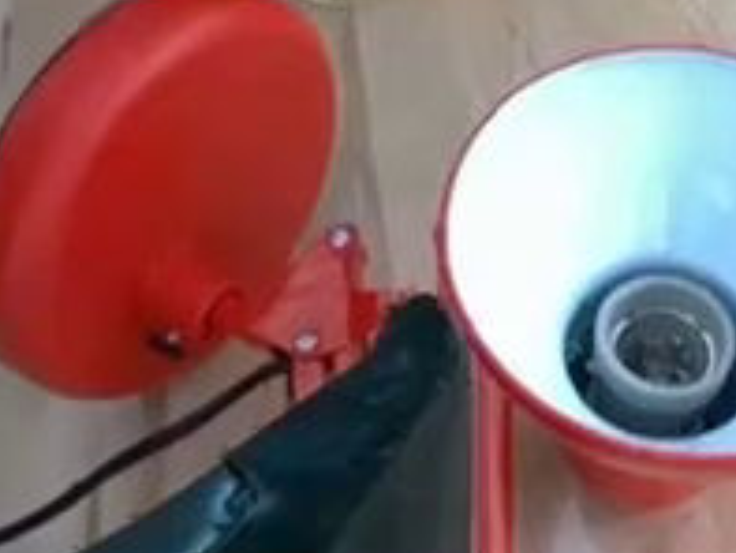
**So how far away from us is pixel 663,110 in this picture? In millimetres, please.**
325 millimetres.

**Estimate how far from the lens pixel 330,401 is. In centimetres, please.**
8.7 centimetres.

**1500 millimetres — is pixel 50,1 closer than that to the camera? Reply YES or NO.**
YES.

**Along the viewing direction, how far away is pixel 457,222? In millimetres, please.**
293 millimetres.

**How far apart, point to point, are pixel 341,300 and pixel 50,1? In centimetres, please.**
32.3 centimetres.

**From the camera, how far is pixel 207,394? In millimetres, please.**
460 millimetres.

